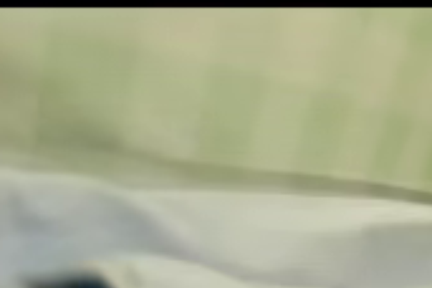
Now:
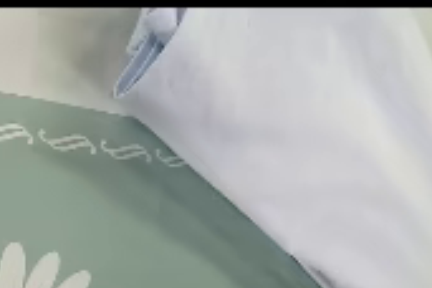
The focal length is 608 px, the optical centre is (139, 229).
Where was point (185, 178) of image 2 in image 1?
out of view
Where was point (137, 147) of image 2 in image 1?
out of view
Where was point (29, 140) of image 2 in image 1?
out of view
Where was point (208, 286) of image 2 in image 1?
out of view
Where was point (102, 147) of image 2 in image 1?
out of view
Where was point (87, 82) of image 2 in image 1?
out of view
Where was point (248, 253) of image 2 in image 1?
out of view
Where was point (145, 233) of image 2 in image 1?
out of view
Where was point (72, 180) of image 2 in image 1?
out of view
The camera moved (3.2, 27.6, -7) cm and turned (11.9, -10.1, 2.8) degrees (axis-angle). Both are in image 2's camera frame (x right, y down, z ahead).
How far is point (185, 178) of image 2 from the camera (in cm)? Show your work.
Same point in image 1: out of view, so can't triangulate
Depth ≈ 34.7 cm
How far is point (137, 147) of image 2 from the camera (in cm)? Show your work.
Same point in image 1: out of view, so can't triangulate
Depth ≈ 32.8 cm
